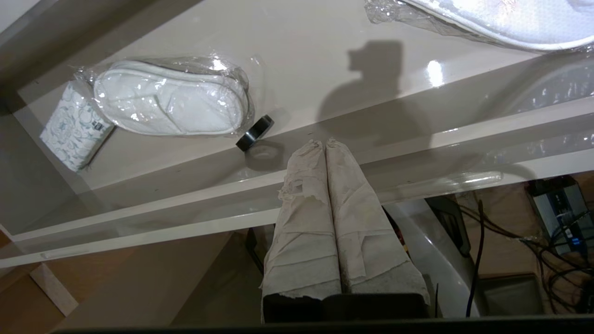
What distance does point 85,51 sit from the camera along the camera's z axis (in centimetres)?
50.3

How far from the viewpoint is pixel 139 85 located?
1.488 feet

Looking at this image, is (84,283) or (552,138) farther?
(84,283)

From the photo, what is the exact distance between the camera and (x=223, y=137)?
0.487 metres

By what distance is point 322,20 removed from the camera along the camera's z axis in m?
0.375

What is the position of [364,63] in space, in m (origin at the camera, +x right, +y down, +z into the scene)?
(0.085, -0.135, 0.385)

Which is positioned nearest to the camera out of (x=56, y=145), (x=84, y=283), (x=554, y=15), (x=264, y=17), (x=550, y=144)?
(x=550, y=144)

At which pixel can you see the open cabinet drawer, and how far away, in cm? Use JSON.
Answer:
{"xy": [139, 222], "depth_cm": 40.5}

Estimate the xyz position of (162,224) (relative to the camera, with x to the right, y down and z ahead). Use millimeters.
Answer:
(-167, 70, 370)

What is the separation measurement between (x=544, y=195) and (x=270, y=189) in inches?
31.39

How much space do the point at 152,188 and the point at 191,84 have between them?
7.31 inches

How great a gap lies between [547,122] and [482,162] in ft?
0.190

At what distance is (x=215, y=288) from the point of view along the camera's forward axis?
1.026m

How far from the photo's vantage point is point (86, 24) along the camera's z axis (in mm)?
448

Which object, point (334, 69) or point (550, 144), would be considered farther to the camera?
point (334, 69)

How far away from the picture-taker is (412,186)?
23.1 cm

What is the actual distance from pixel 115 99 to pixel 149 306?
772 millimetres

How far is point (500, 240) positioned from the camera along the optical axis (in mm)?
895
